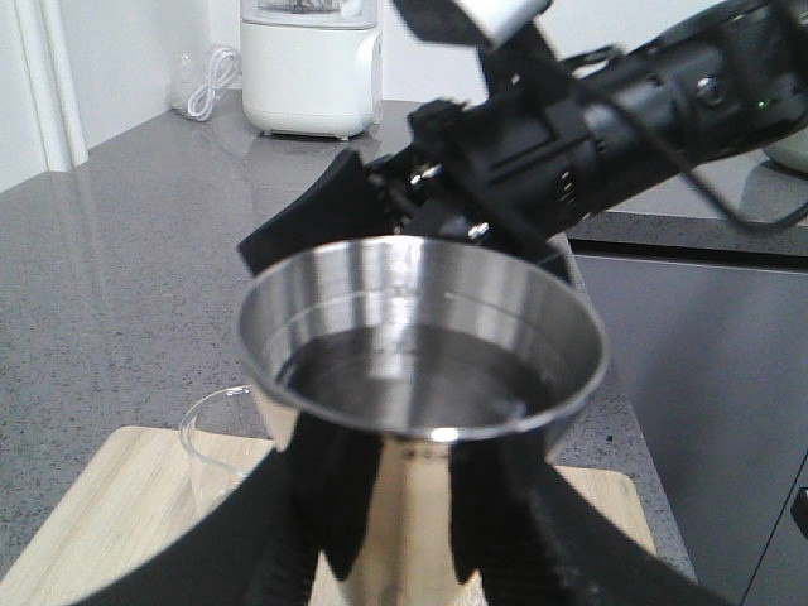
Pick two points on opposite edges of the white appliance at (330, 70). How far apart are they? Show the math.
Real size: about 19.6 cm
Edges: (241, 70), (381, 70)
Size in the image = 381 - 241 = 140 px
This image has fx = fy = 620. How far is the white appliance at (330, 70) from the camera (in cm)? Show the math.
Distance from the camera = focal length * real size / size in the image = 620 * 19.6 / 140 = 86.8 cm
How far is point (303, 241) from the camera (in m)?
0.277
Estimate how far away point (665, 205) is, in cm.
75.4
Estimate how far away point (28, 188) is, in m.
0.666
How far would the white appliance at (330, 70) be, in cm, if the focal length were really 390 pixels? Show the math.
Distance from the camera = focal length * real size / size in the image = 390 * 19.6 / 140 = 54.6 cm
